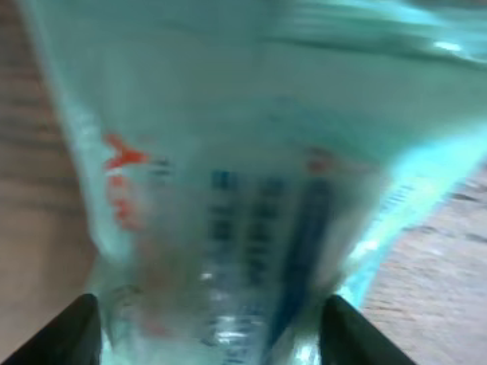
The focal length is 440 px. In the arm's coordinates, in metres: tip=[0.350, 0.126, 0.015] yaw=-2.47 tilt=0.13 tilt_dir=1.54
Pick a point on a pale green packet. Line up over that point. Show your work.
Pale green packet: pixel (283, 114)
Where the gripper would land: (203, 319)
Offset right in the picture ≈ 0.014 m
Offset up in the picture ≈ 0.045 m
Picture right, in the arm's axes = (cos(yaw), sin(yaw)) = (cos(-2.47), sin(-2.47)) = (-0.783, -0.622)
Picture up, in the arm's axes = (-sin(yaw), cos(yaw)) = (0.622, -0.783)
Move = offset right × picture right + offset up × picture up = 0.014 × (-0.783, -0.622) + 0.045 × (0.622, -0.783) = (0.017, -0.044) m
Goal = tip + move = (0.350, 0.126) + (0.017, -0.044) = (0.367, 0.082) m
Distance to move = √(0.017² + (-0.044)²) = 0.047 m
Lined up to begin with (within 0.02 m)? 0.047 ≥ 0.02, so no
